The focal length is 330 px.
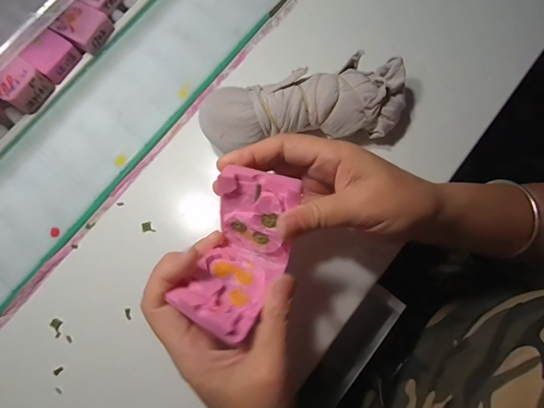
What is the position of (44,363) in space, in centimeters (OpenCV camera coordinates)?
(-21.2, 14.8, 31.2)

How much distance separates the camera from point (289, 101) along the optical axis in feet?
0.992

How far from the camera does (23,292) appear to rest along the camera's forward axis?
33.0 cm

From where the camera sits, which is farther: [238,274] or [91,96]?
[91,96]

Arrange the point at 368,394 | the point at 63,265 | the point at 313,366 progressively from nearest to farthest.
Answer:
the point at 313,366 < the point at 63,265 < the point at 368,394

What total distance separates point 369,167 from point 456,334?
0.692 ft

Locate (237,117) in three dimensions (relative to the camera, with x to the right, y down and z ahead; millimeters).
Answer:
(-31, -78, 300)

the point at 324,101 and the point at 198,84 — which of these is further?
the point at 198,84

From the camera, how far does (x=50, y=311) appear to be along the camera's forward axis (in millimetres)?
323

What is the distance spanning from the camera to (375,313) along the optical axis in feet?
1.375

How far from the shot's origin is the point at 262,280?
228 millimetres

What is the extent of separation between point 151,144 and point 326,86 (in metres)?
0.188

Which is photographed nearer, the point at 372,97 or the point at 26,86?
the point at 372,97

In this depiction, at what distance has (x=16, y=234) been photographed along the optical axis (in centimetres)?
33.3

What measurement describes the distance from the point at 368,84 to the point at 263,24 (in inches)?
6.16

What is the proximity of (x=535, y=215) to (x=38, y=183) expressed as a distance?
455mm

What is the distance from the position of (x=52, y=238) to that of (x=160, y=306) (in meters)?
0.207

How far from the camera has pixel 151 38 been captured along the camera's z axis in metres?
0.367

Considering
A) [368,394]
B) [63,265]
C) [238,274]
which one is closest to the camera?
[238,274]

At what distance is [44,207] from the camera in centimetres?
33.9

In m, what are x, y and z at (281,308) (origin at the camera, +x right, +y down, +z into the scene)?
(0.006, 0.065, 0.208)

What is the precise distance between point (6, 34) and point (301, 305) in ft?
1.144

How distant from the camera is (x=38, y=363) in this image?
311 millimetres
